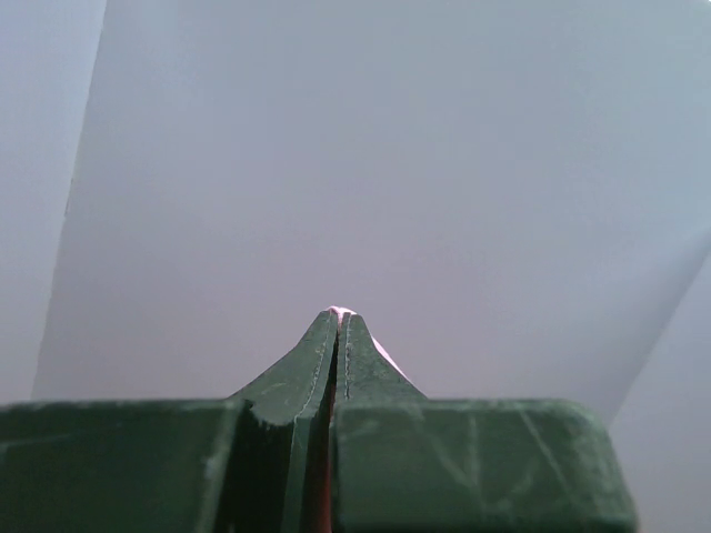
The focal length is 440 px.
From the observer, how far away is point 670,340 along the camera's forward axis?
96.9 cm

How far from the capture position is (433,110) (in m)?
0.68

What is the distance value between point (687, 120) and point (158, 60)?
87.1 cm

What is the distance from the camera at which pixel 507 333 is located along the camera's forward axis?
0.87 metres

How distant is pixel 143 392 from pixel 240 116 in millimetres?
518

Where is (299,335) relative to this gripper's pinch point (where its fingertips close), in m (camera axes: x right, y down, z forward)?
(-0.102, 0.099, 0.643)

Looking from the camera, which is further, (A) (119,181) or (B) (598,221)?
(B) (598,221)

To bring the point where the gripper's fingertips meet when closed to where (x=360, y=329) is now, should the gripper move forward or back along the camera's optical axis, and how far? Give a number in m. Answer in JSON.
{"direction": "back", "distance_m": 0.027}

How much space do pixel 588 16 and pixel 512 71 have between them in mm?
140

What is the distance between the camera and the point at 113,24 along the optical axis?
555 mm

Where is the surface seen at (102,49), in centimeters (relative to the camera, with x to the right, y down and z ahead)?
(-33.5, -29.3, 56.3)

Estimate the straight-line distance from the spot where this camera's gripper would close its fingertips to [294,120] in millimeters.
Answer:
558

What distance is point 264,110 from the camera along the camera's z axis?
631 millimetres

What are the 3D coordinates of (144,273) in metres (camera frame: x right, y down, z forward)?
(-0.344, 0.001, 0.697)

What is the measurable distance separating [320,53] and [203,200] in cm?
27.7

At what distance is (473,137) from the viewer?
70.5 centimetres

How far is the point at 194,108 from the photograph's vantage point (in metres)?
0.61

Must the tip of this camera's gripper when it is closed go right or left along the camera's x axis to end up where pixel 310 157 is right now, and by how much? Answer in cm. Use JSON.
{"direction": "left", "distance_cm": 6.8}

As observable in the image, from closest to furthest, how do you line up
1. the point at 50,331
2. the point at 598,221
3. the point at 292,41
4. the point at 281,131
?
1. the point at 292,41
2. the point at 281,131
3. the point at 50,331
4. the point at 598,221

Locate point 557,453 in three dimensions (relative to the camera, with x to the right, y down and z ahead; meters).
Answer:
(0.014, 0.013, 0.031)

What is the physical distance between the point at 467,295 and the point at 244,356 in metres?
0.43

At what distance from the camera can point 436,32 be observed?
633 mm

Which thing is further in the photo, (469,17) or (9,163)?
(469,17)

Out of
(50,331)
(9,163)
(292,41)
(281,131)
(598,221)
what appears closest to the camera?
(9,163)

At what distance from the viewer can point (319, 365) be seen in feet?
0.31

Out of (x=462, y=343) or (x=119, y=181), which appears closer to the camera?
(x=119, y=181)

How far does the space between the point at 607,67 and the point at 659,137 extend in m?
0.17
